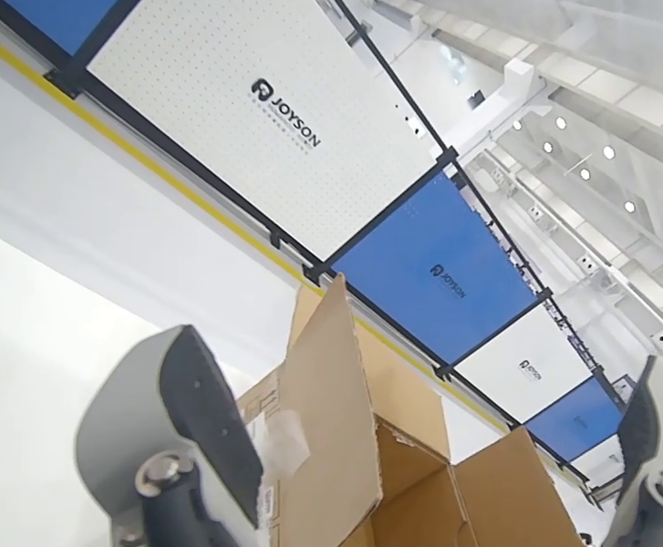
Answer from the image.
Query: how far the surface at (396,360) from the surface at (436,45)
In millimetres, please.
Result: 8944 mm.
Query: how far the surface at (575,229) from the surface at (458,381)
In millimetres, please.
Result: 4658 mm.
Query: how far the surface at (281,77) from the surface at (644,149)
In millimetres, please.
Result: 6609 mm.
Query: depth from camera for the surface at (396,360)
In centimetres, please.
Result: 61.7 cm.
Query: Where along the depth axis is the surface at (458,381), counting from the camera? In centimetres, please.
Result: 374.3 cm.
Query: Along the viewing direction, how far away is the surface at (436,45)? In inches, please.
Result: 325.0 in.
